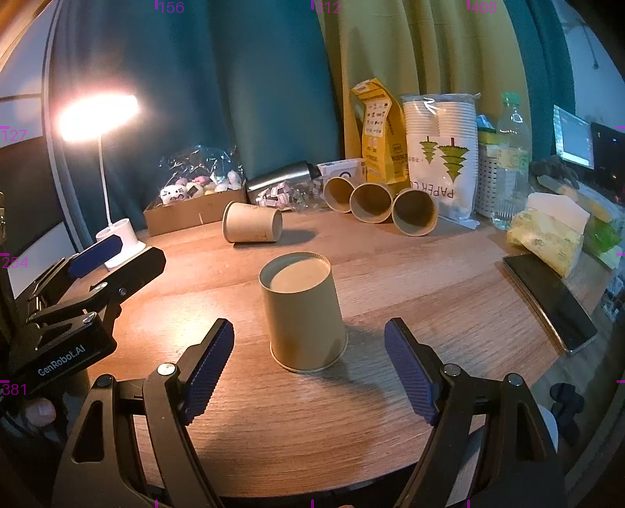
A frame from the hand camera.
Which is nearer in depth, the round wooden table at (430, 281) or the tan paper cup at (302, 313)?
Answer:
the tan paper cup
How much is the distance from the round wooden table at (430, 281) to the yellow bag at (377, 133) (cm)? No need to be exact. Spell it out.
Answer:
thirty-four centimetres
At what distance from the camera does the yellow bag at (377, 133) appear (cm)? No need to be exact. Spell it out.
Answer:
forty-four centimetres
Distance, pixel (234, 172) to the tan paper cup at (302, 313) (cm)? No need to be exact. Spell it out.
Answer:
forty-nine centimetres
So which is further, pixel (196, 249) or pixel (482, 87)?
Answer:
pixel (482, 87)
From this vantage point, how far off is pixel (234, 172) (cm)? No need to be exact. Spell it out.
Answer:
fifty-four centimetres
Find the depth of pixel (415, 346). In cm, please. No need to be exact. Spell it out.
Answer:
nine centimetres
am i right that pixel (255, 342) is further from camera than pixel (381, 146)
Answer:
no
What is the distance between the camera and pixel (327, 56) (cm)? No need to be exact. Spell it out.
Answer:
forty-five centimetres
